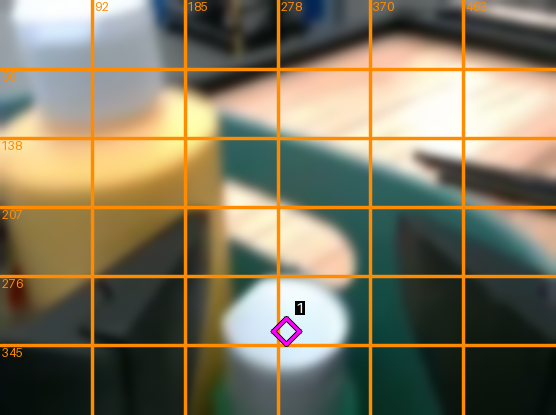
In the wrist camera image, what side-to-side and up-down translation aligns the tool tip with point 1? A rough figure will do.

Translate 0 cm to the left and 2 cm down.

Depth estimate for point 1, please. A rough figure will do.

11 cm or so.

